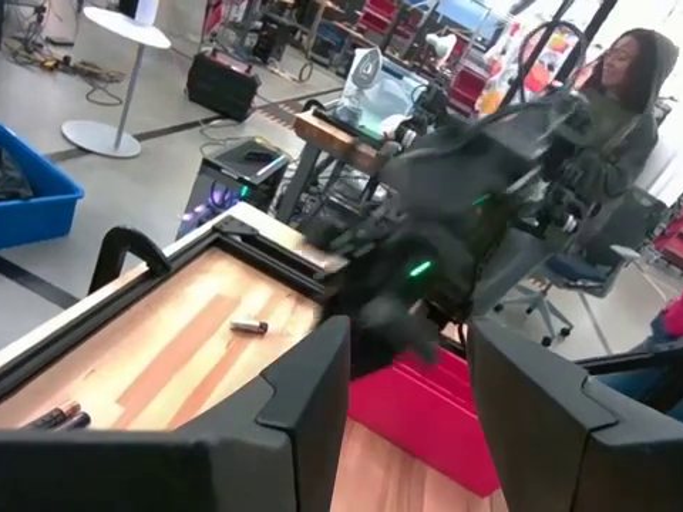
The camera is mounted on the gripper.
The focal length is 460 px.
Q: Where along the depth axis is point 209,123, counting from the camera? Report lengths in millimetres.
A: about 3787 mm
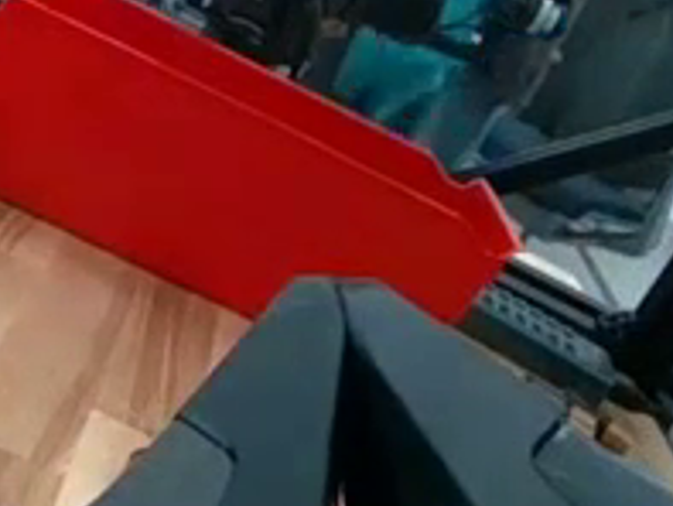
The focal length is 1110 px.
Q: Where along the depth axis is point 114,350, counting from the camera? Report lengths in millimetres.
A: about 487 mm
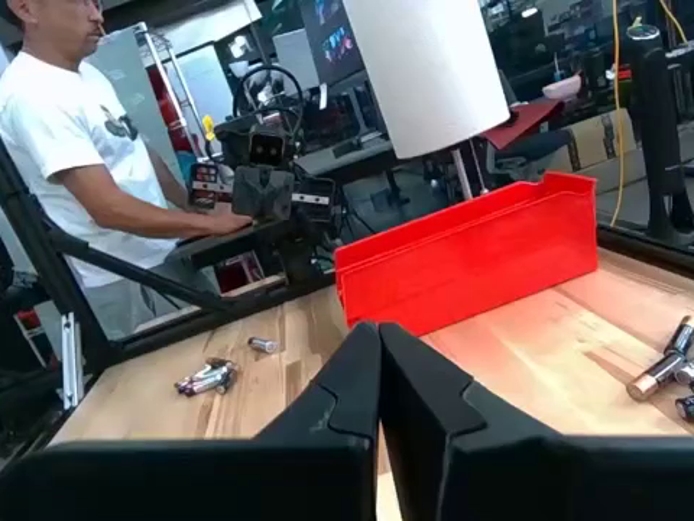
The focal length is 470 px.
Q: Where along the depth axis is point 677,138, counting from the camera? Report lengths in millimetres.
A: about 2289 mm
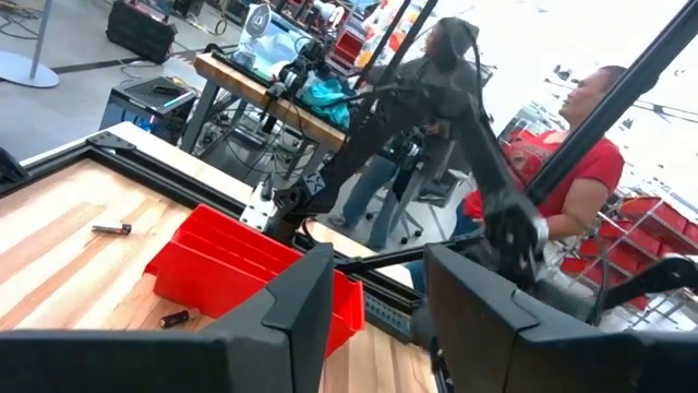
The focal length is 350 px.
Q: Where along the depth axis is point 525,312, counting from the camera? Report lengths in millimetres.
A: about 64 mm
